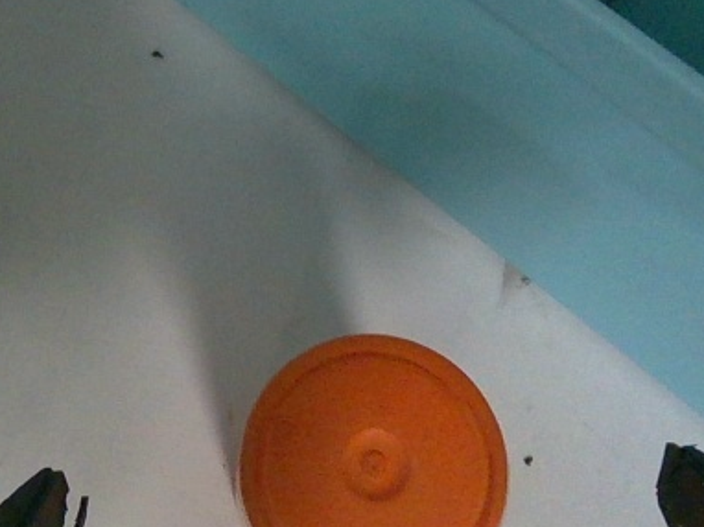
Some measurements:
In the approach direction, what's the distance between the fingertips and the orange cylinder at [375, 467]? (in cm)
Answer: 1.7
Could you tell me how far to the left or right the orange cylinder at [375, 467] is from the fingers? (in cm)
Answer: right 0.9
